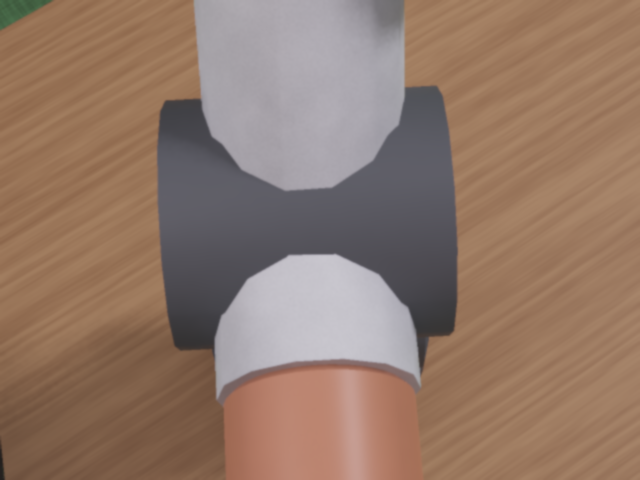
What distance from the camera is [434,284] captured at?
47.8cm

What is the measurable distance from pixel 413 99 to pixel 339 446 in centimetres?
13.1

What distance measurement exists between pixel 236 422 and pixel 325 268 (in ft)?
0.199

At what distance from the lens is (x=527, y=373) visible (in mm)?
793

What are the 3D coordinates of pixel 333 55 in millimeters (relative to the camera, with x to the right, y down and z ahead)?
(4, -61, 447)

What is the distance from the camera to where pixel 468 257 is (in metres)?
0.819

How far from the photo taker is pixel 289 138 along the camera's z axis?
46.0 cm

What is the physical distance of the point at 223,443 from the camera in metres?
0.780

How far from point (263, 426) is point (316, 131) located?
0.101 m

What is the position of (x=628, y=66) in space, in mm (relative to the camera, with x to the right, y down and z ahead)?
(196, -110, 865)

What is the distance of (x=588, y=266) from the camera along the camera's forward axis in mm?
816

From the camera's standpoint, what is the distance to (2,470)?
77.1cm

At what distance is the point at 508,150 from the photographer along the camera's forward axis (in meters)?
0.845

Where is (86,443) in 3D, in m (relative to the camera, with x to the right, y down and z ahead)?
(-0.134, 0.117, 0.782)

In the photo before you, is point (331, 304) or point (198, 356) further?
point (198, 356)

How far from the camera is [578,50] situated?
870mm

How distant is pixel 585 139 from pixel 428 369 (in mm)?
180

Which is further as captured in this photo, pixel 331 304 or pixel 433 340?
pixel 433 340

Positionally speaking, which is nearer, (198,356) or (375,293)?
(375,293)

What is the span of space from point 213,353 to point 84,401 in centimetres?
8.6

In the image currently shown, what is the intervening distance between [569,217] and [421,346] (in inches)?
7.89
